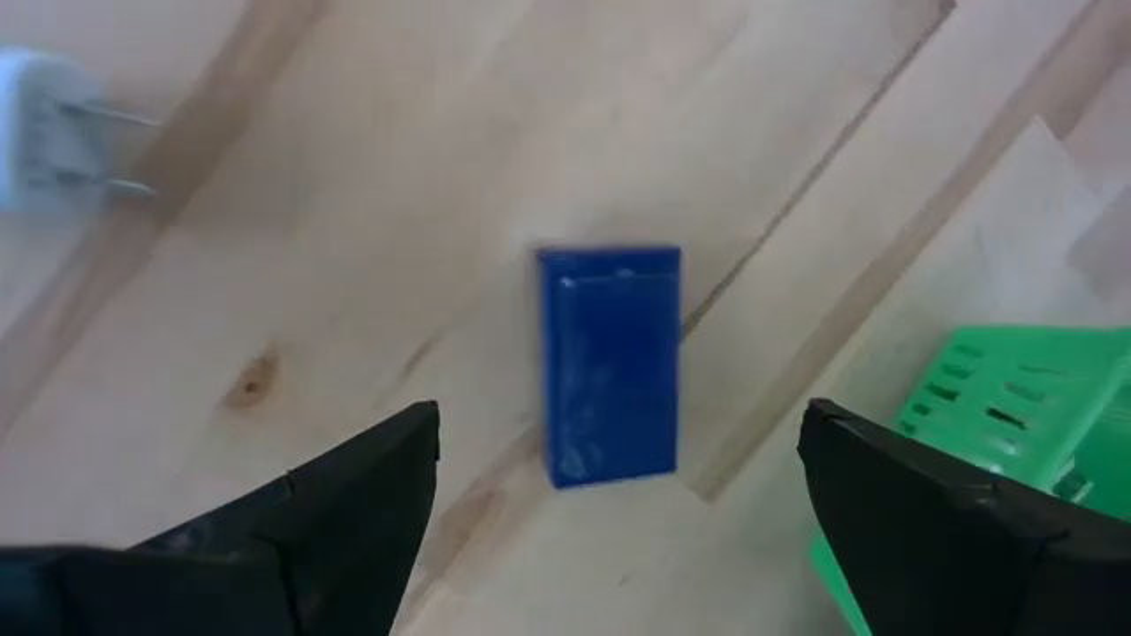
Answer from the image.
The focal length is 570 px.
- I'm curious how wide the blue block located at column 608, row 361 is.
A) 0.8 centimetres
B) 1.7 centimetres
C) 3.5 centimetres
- C) 3.5 centimetres
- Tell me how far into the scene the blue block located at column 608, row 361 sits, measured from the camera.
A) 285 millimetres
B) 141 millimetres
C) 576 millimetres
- B) 141 millimetres
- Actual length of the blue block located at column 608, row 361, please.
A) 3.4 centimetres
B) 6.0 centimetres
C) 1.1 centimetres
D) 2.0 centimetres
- B) 6.0 centimetres
